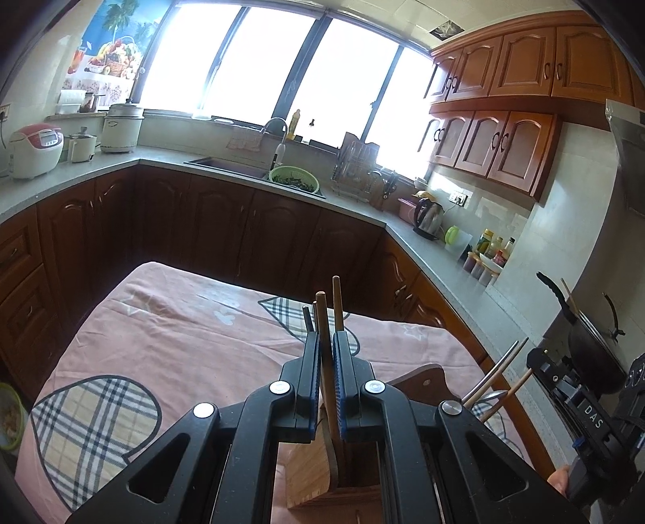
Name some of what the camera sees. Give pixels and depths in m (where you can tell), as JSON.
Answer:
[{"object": "wooden utensil handle", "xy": [322, 319]}, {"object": "pink cloth", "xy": [181, 323], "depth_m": 0.328}, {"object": "grey counter", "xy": [427, 262], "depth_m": 0.932}, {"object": "wok", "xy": [592, 355]}, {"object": "bamboo utensil holder", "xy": [310, 464], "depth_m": 0.148}]

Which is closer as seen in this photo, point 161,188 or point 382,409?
point 382,409

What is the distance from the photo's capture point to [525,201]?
873 millimetres

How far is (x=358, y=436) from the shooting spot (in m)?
0.069

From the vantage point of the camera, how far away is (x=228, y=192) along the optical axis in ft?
3.703

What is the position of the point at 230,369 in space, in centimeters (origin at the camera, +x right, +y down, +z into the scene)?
(-12.9, 12.6, 29.9)

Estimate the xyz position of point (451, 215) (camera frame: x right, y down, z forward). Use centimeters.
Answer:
(89.1, -43.3, 157.2)

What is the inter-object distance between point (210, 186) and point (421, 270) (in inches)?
42.00

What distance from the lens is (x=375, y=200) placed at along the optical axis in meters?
1.636

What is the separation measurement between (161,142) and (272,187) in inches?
45.83

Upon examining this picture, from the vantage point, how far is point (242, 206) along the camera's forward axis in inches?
46.35

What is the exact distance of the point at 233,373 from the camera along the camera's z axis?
0.296 meters

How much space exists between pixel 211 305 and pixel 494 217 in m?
1.480

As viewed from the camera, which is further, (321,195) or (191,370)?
(321,195)

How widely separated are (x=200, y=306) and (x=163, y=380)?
15.8cm

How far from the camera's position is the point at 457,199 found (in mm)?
1543

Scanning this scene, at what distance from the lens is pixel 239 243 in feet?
4.191

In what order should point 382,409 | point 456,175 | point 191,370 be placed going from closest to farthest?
point 382,409, point 191,370, point 456,175
